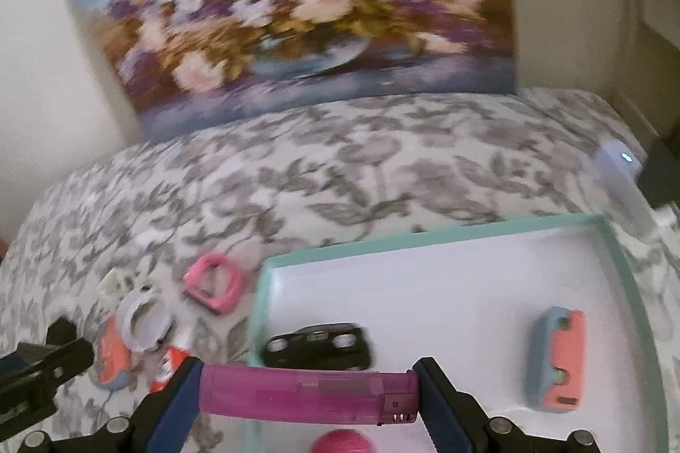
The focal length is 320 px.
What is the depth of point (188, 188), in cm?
37.9
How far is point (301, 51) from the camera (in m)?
0.343
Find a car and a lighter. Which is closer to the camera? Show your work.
Car: pixel (318, 347), depth ≈ 19.6 cm
Lighter: pixel (300, 393), depth ≈ 10.5 cm
Compare the depths: 10.5 < 19.6
Answer: lighter
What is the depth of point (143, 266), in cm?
33.0
